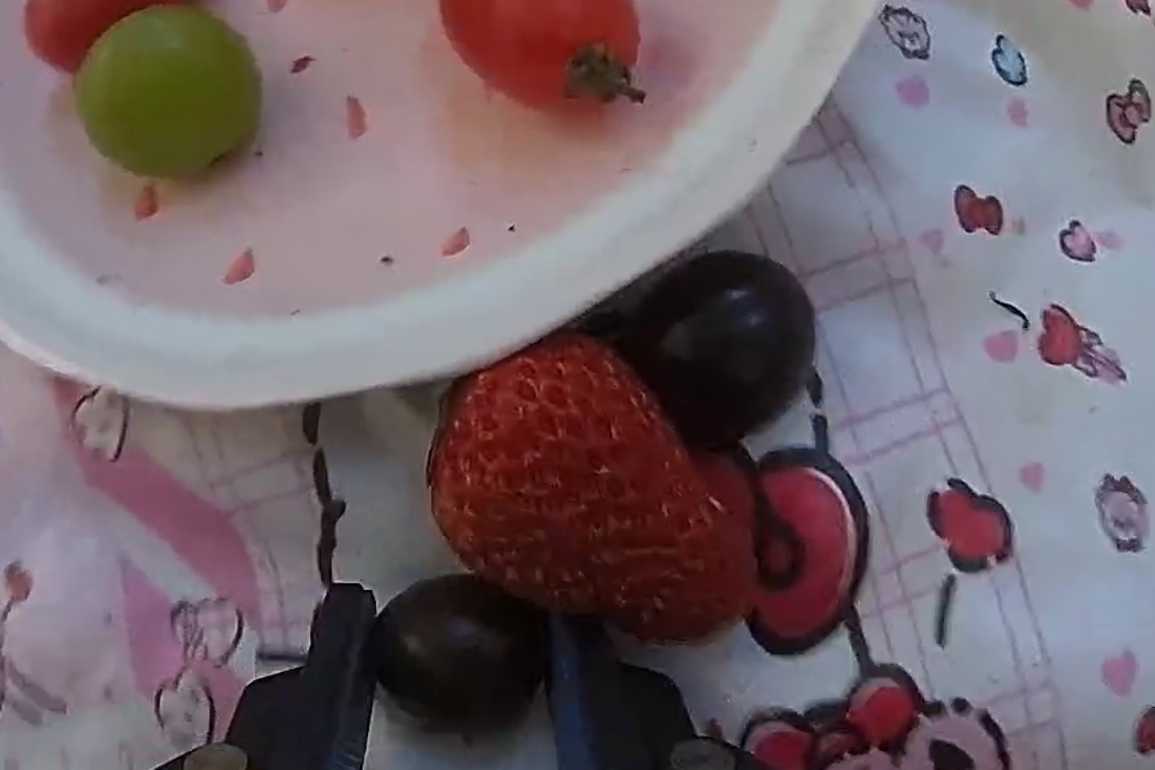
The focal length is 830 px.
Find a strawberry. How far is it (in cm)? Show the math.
Position in the image: (571, 496)
Opposite edges: (477, 374), (680, 640)
Size in pixels = √((680 - 477)² + (640 - 374)²) = 335 px
Physical size ≈ 4.2 cm
Depth = focal length · physical size / size in pixels = 830 · 4.2 / 335 = 10.4 cm
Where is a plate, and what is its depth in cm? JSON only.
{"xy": [407, 222], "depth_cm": 13.2}
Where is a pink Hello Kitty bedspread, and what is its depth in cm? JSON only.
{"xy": [1152, 313], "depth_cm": 9.2}
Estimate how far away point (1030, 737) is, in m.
0.086
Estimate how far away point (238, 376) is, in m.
0.113
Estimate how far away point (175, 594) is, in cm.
13.4
